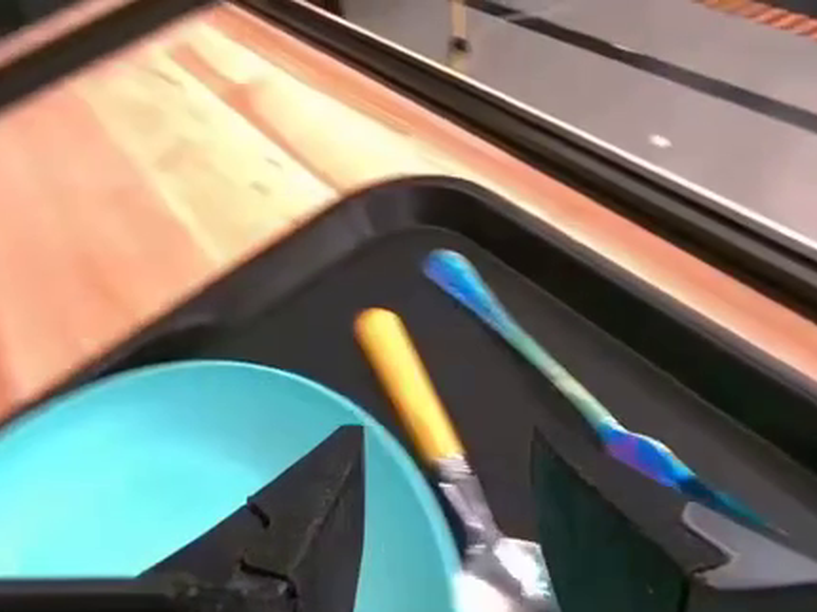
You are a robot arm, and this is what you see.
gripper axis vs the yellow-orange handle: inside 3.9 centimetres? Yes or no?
no

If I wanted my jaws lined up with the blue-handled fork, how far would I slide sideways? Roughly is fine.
3 centimetres to the right

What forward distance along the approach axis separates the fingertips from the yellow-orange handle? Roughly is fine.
~19 centimetres

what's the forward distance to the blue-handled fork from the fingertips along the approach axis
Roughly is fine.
~21 centimetres

